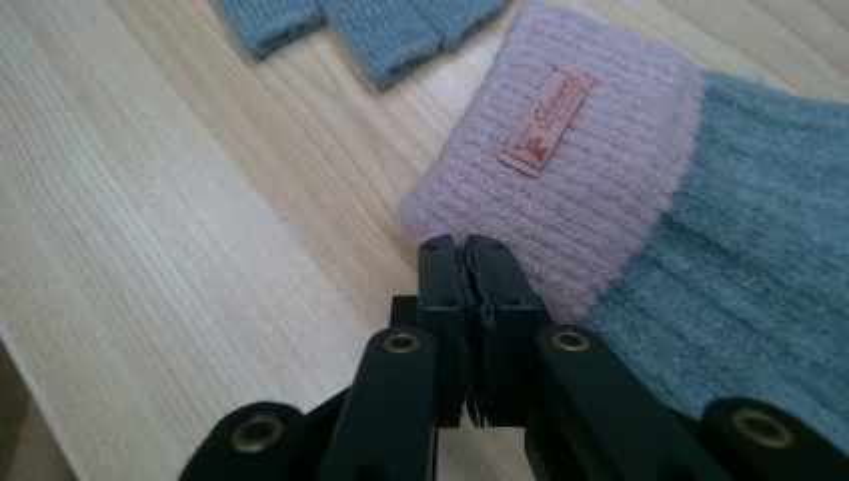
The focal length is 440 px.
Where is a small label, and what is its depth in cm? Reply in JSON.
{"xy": [545, 121], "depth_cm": 12.7}
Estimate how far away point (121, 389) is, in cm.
11.5
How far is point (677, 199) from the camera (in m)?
0.12
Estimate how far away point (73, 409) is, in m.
0.12
